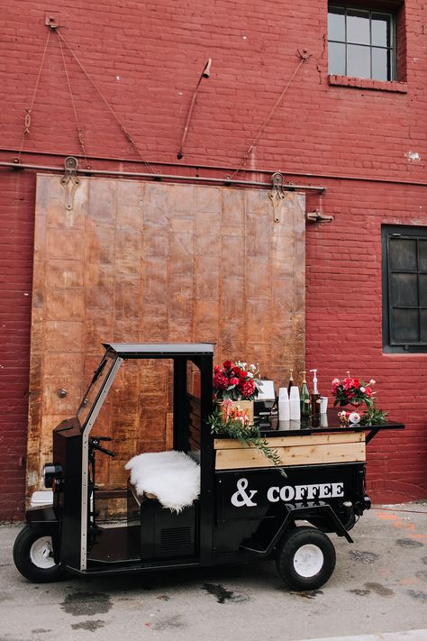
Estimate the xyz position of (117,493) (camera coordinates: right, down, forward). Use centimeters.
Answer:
(-94, 169, 561)

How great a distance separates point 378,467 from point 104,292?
3876 millimetres

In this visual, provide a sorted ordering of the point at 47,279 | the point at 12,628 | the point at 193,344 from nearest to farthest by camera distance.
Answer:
the point at 12,628
the point at 193,344
the point at 47,279

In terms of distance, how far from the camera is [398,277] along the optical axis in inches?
286

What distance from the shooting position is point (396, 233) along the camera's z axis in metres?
7.26

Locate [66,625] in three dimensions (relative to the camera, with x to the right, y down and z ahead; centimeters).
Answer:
(-100, 207, 390)

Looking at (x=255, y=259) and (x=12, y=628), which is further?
(x=255, y=259)

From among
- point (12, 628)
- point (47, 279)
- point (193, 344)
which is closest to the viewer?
point (12, 628)

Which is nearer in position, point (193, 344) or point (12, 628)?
point (12, 628)

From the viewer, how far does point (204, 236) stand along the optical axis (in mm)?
6582

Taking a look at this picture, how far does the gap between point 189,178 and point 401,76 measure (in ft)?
10.7

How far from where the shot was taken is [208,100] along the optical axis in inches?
268

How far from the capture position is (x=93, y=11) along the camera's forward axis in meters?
6.59

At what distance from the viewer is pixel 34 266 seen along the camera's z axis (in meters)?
6.14

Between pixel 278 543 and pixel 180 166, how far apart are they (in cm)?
425

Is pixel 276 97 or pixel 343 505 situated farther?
pixel 276 97

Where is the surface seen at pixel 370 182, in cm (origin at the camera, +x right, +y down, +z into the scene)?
(196, -172, 717)

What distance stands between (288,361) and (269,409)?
71.1 inches

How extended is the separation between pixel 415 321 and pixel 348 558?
3.26m

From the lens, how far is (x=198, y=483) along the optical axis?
442 cm

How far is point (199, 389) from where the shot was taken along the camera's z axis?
4.56m

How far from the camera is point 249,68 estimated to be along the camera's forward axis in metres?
6.95

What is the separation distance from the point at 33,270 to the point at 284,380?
120 inches
